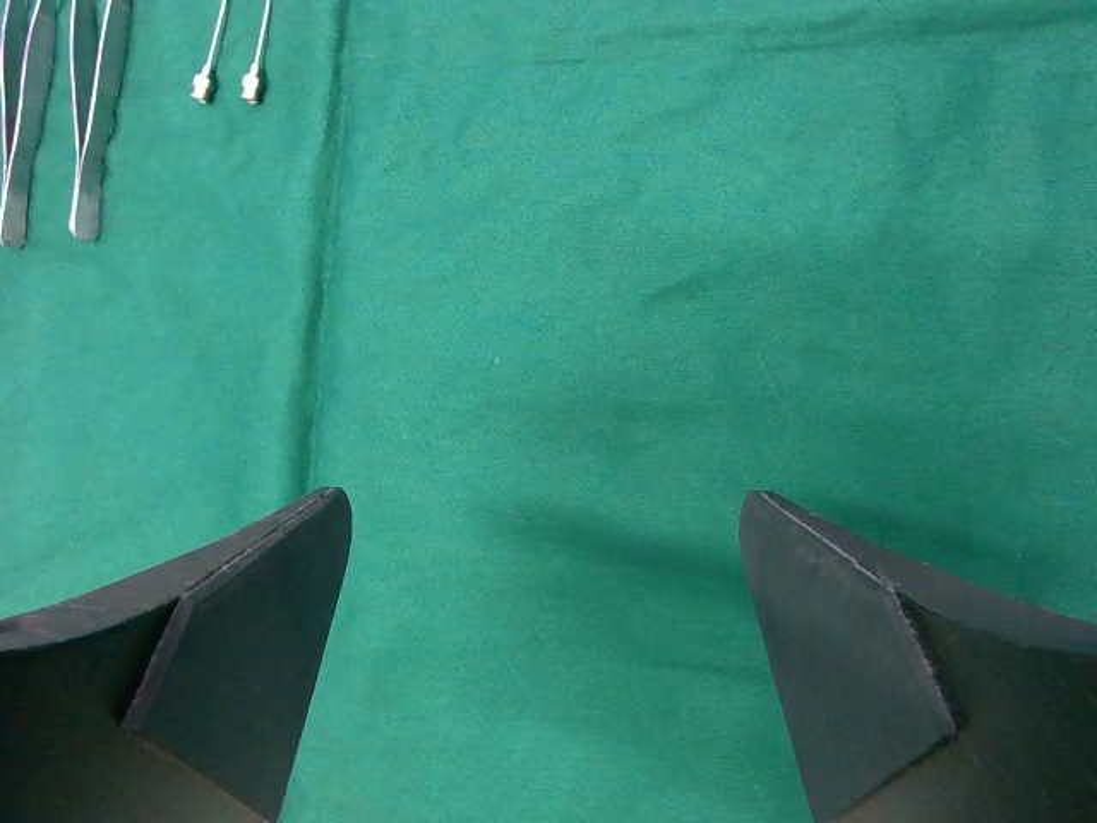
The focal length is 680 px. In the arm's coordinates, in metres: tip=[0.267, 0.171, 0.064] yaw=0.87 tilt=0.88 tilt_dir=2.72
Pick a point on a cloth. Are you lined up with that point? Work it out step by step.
Cloth: at (551, 278)
Going straight down, the gripper lands at: (599, 462)
Error right in the picture ≈ -0.016 m
Error up in the picture ≈ 0.057 m
Picture right, in the arm's axes = (cos(yaw), sin(yaw)) = (cos(0.87), sin(0.87)) = (0.645, 0.764)
Picture up, in the arm's axes = (-sin(yaw), cos(yaw)) = (-0.764, 0.645)
Move = error right · picture right + error up · picture up = -0.016 · (0.645, 0.764) + 0.057 · (-0.764, 0.645) = (-0.054, 0.025) m
New position = tip + move = (0.267, 0.171) + (-0.054, 0.025) = (0.213, 0.196) m
Distance to move = √((-0.054)² + 0.025²) = 0.060 m
Lined up (within 0.02 m)? 0.060 ≥ 0.02, so no
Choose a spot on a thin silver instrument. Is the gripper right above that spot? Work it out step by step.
Thin silver instrument: at (96, 47)
Going straight down, the gripper lands at: (599, 462)
Error right in the picture ≈ -0.202 m
Error up in the picture ≈ 0.157 m
Picture right, in the arm's axes = (cos(yaw), sin(yaw)) = (cos(0.87), sin(0.87)) = (0.645, 0.764)
Picture up, in the arm's axes = (-sin(yaw), cos(yaw)) = (-0.764, 0.645)
Move = error right · picture right + error up · picture up = -0.202 · (0.645, 0.764) + 0.157 · (-0.764, 0.645) = (-0.250, -0.053) m
New position = tip + move = (0.267, 0.171) + (-0.250, -0.053) = (0.017, 0.118) m
Distance to move = √((-0.250)² + (-0.053)²) = 0.256 m
Lined up (within 0.02 m)? 0.256 ≥ 0.02, so no
